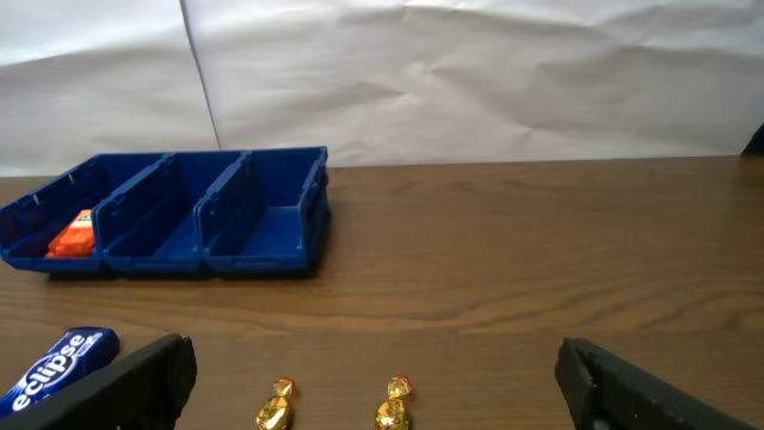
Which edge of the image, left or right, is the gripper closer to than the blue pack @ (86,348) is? right
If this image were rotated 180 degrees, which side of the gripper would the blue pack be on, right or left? right
